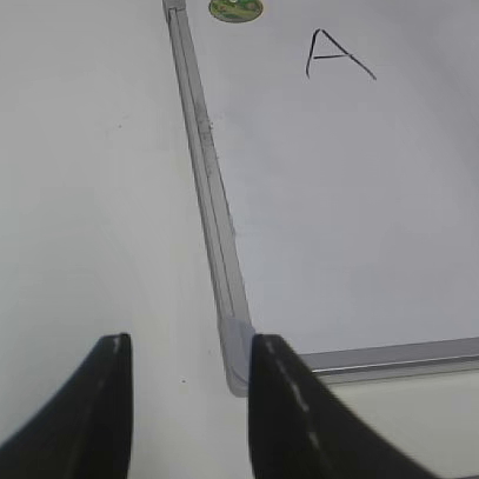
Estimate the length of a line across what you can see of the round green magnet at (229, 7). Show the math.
True span ≈ 5.5 cm
Edge pixels: (210, 7), (263, 7)
Apparent span = 263 - 210 = 53 px
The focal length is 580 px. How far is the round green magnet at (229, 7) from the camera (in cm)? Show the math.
Depth = focal length · true span / apparent span = 580 · 5.5 / 53 = 60.2 cm
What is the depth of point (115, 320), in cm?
39.0
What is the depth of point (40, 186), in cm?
46.6
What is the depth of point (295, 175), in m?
0.463
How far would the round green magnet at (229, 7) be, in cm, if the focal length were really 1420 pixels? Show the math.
Depth = focal length · true span / apparent span = 1420 · 5.5 / 53 = 147.4 cm
